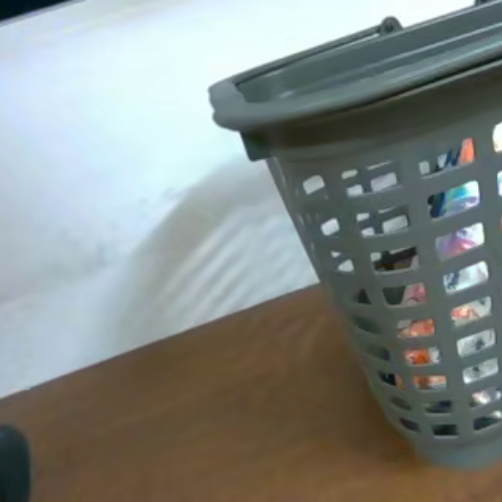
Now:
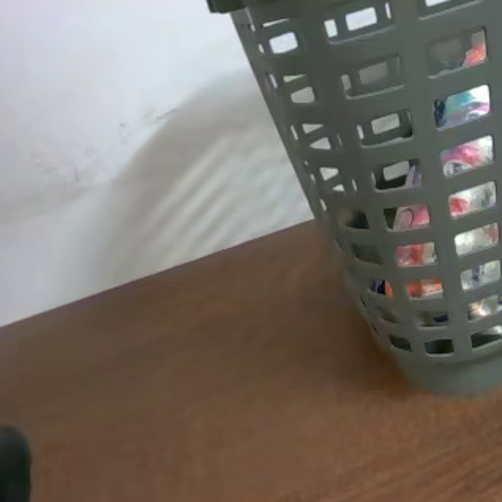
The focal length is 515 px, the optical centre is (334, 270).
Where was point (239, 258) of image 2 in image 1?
[252, 320]
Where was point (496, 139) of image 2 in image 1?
[490, 265]
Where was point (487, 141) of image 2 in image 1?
[482, 263]
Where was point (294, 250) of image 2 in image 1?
[305, 313]
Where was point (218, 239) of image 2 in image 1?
[233, 301]
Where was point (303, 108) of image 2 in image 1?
[324, 239]
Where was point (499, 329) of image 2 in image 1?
[498, 413]
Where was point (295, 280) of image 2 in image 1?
[308, 346]
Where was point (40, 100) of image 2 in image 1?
[69, 181]
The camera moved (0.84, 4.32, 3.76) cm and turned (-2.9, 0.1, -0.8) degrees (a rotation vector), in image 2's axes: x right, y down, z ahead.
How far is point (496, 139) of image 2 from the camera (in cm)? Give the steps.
In image 1: (490, 265)
Lens distortion: small
With the camera's turn undone = (490, 265) rotated by (2.9, -0.1, 0.8) degrees = (490, 241)
Parallax in y = 241 − 139 = 102 px
Pixels from centre = 241 − 270 = -29 px
Depth = (focal length × move down − pixels from centre × move ahead) ÷ parallax = (515 × 4.32 − (-29) × 3.76) ÷ 102 = (2224.8 − (-109.04)) ÷ 102 = 2333.84 ÷ 102 = 22.9 cm
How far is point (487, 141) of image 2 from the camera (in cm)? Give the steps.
In image 1: (482, 263)
Lens distortion: small
With the camera's turn undone = (482, 263) rotated by (2.9, -0.1, 0.8) degrees = (482, 239)
Parallax in y = 239 − 141 = 98 px
Pixels from centre = 239 − 270 = -31 px
Depth = (focal length × move down − pixels from centre × move ahead) ÷ parallax = (515 × 4.32 − (-31) × 3.76) ÷ 98 = (2224.8 − (-116.56)) ÷ 98 = 2341.36 ÷ 98 = 23.9 cm
